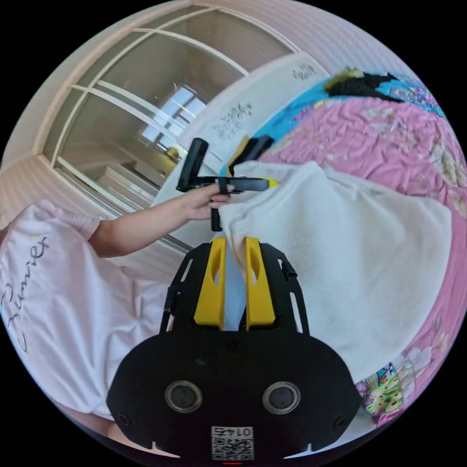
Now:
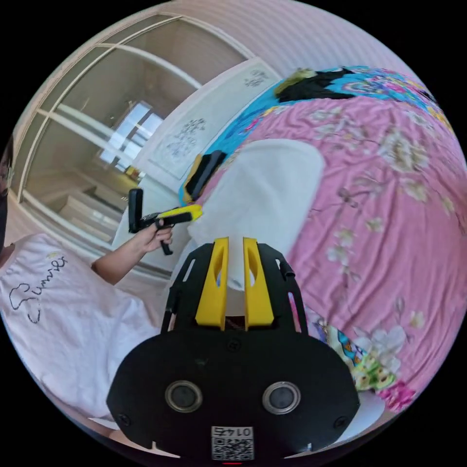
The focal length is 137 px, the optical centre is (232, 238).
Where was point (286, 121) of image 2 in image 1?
[339, 114]
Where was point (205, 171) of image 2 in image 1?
[251, 153]
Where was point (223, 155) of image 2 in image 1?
[271, 141]
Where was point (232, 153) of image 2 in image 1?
[281, 140]
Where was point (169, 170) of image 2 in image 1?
[212, 151]
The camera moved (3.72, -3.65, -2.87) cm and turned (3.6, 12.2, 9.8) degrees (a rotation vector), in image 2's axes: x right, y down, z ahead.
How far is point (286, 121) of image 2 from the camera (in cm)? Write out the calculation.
Match in image 1: (339, 114)
Lens distortion: too large to triangulate
Depth by eye ≈ 45.8 cm
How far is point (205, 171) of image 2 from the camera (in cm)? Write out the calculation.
Match in image 1: (251, 153)
Lens distortion: too large to triangulate
Depth by eye ≈ 74.7 cm
